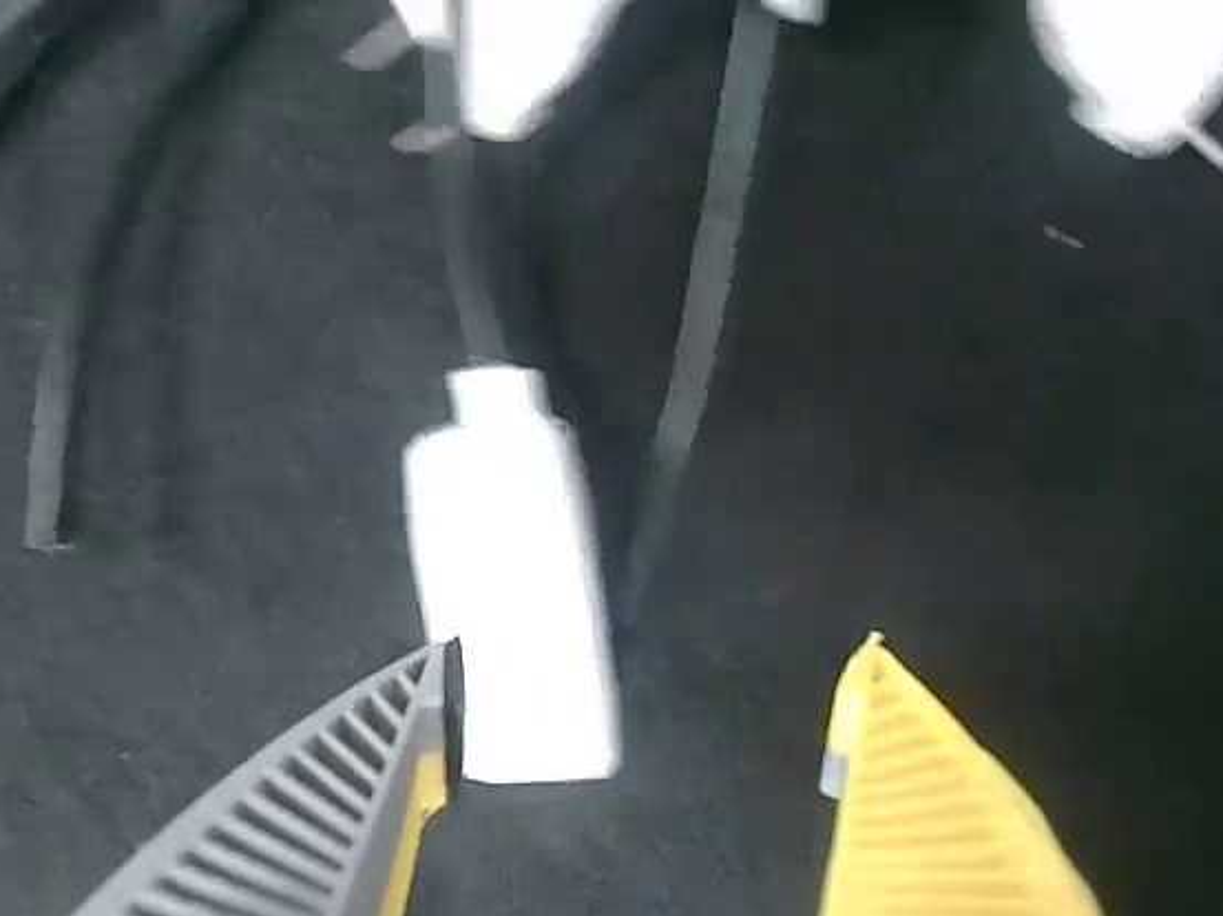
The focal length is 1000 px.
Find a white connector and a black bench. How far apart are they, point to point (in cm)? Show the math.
White connector: pixel (511, 622), depth ≈ 13.3 cm
Black bench: pixel (974, 443), depth ≈ 15.2 cm
Difference in the image plane ≈ 7.4 cm
Depth difference = 15.2 - 13.3 = 1.9 cm
Total distance = √(difference in the image plane² + depth difference²) = √(7.4² + 1.9²) = 7.6 cm
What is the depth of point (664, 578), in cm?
16.1
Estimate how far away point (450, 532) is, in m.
0.134
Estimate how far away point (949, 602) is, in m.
0.157
